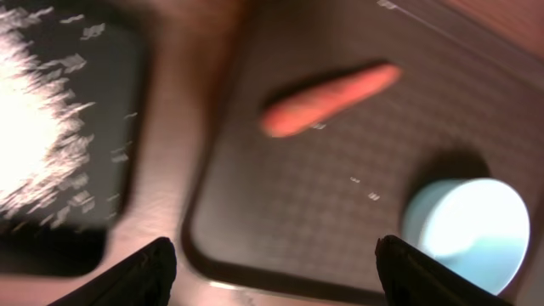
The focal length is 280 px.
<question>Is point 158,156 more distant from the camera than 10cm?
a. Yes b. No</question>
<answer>a</answer>
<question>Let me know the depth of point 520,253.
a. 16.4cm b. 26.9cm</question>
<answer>b</answer>
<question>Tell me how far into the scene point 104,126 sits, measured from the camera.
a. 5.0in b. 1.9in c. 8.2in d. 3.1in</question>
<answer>c</answer>
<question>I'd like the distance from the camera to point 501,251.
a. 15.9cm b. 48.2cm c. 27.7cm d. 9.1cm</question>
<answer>c</answer>
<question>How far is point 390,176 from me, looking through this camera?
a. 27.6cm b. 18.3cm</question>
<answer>a</answer>
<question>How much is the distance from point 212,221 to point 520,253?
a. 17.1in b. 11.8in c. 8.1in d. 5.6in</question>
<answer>b</answer>
